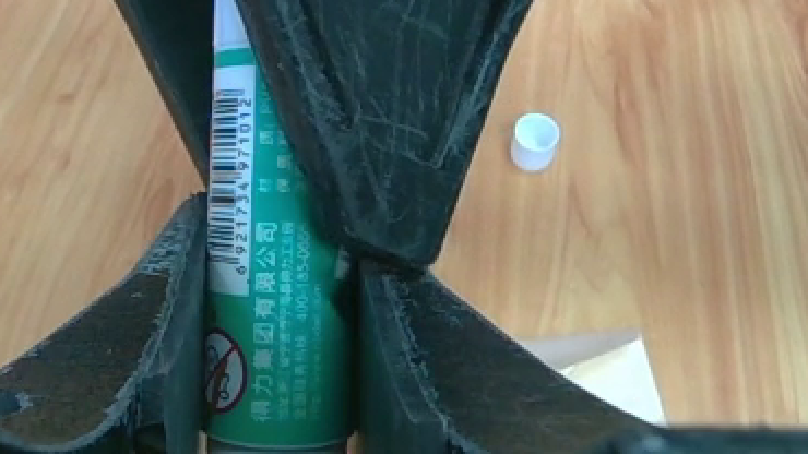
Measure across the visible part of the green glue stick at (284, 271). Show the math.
Actual span ≈ 1.7 cm
Edges: (208, 273), (346, 271)
Span in the image = √((346 − 208)² + (273 − 271)²) = 138 px
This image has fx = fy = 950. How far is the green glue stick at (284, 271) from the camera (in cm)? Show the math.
Depth = focal length × actual span / span in the image = 950 × 1.7 / 138 = 11.7 cm
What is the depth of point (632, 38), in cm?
48.8
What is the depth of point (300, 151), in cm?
10.7
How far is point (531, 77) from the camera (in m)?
0.478
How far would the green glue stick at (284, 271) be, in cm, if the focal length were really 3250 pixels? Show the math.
Depth = focal length × actual span / span in the image = 3250 × 1.7 / 138 = 40.0 cm
